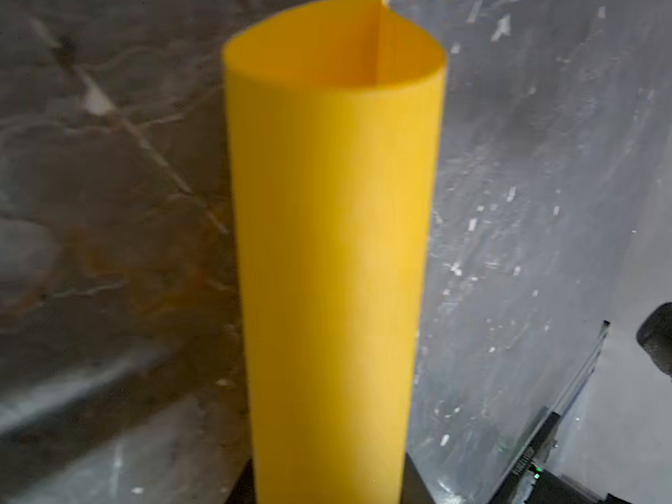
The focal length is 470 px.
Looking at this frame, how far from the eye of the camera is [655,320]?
0.146m

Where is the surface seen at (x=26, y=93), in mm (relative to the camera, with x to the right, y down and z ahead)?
(-43, -21, 63)

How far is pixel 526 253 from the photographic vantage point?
0.268 meters

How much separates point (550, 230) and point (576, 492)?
29.7 cm

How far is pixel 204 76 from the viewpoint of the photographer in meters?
0.082

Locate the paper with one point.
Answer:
(334, 257)

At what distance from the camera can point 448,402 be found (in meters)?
0.251

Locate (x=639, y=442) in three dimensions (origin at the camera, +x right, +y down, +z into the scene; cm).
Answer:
(43.8, 25.5, 69.9)

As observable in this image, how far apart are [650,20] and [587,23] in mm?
133

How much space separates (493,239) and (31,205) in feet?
0.632

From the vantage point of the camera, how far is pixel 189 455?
4.51 inches

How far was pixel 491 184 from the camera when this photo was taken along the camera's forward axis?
0.197m

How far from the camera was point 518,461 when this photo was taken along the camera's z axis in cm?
48.0

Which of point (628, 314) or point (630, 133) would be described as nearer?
point (630, 133)

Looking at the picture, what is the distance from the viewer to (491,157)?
0.617ft

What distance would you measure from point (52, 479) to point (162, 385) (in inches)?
0.93

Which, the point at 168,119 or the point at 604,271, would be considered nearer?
the point at 168,119

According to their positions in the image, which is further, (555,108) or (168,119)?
(555,108)
